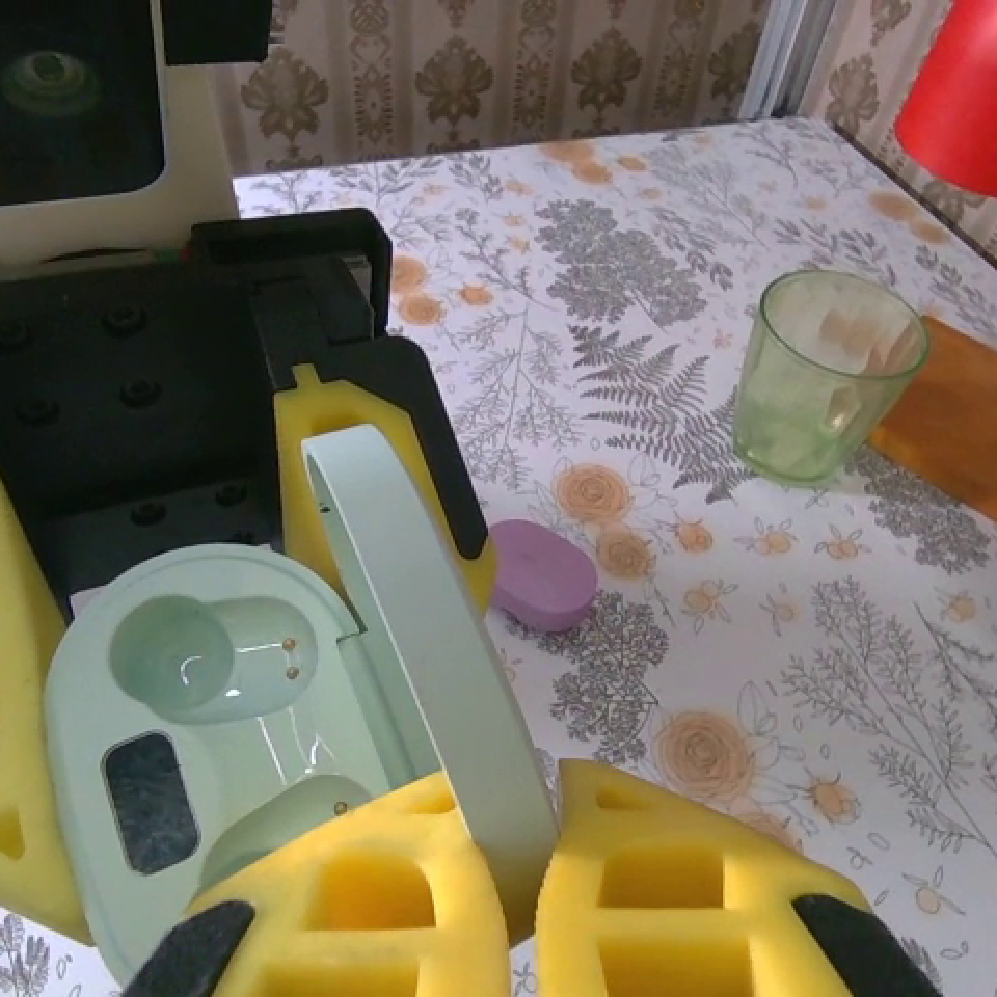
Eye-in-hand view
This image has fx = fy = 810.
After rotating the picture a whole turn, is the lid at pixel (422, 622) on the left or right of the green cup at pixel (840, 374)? left
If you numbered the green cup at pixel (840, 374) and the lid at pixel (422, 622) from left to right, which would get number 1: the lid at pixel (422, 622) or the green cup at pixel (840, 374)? the lid
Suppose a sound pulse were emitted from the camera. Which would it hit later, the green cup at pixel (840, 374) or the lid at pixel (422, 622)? the green cup
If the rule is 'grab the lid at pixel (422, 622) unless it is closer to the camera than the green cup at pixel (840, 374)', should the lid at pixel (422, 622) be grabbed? no
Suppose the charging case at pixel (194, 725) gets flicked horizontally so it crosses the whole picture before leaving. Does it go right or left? right
